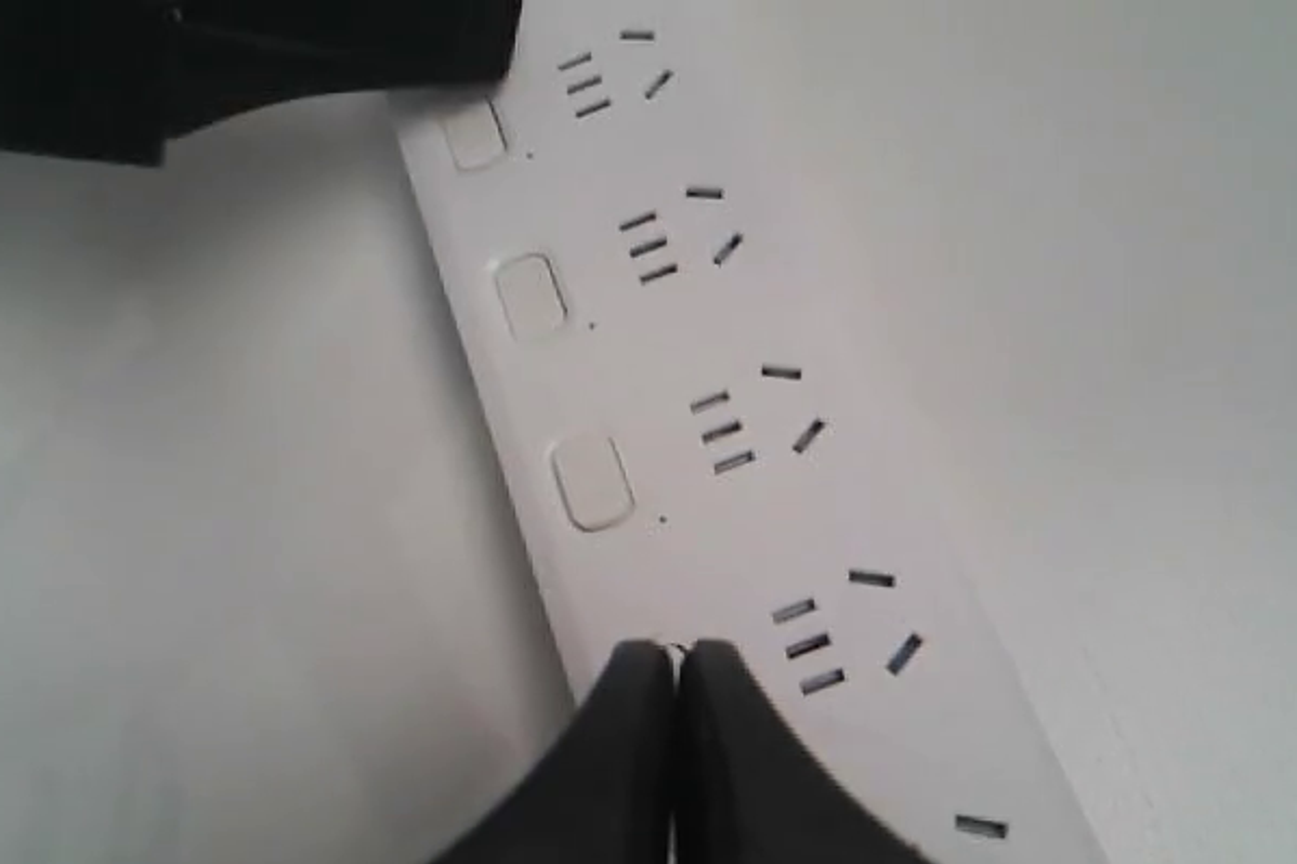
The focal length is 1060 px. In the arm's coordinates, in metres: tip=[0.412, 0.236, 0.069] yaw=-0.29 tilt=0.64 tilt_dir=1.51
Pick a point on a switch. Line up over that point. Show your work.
Switch: at (598, 496)
Where the gripper would land: (736, 772)
Gap right in the picture ~ -0.024 m
Gap up in the picture ~ 0.049 m
Picture right, in the arm's axes = (cos(yaw), sin(yaw)) = (cos(-0.29), sin(-0.29)) = (0.958, -0.286)
Picture up, in the arm's axes = (-sin(yaw), cos(yaw)) = (0.286, 0.958)
Move = gap right * picture right + gap up * picture up = -0.024 * (0.958, -0.286) + 0.049 * (0.286, 0.958) = (-0.009, 0.054) m
Goal = tip + move = (0.412, 0.236) + (-0.009, 0.054) = (0.403, 0.290) m
Length of the move = sqrt((-0.009)**2 + 0.054**2) = 0.055 m
Lined up before the move (within 0.02 m)? 0.055 >= 0.02, so no
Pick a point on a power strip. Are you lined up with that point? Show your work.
Power strip: at (709, 460)
Where the gripper would land: (736, 772)
Gap right in the picture ~ -0.003 m
Gap up in the picture ~ 0.055 m
Picture right, in the arm's axes = (cos(yaw), sin(yaw)) = (cos(-0.29), sin(-0.29)) = (0.958, -0.286)
Picture up, in the arm's axes = (-sin(yaw), cos(yaw)) = (0.286, 0.958)
Move = gap right * picture right + gap up * picture up = -0.003 * (0.958, -0.286) + 0.055 * (0.286, 0.958) = (0.013, 0.054) m
Goal = tip + move = (0.412, 0.236) + (0.013, 0.054) = (0.425, 0.290) m
Length of the move = sqrt(0.013**2 + 0.054**2) = 0.056 m
Lined up (within 0.02 m)? 0.056 >= 0.02, so no
